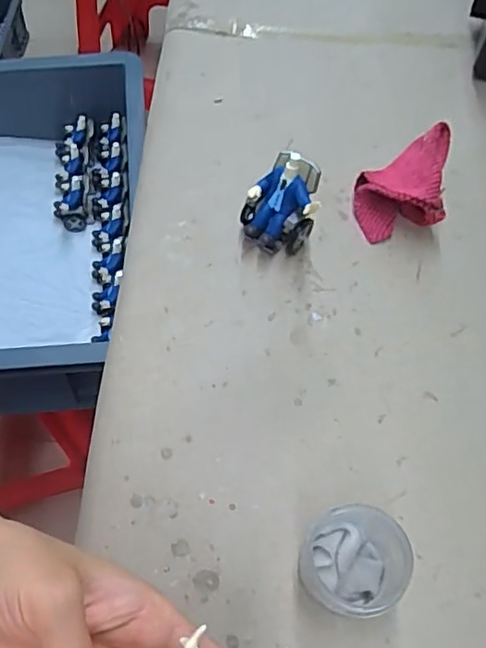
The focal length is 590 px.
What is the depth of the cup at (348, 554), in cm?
31.4
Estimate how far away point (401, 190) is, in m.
0.41
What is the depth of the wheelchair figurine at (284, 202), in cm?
41.2
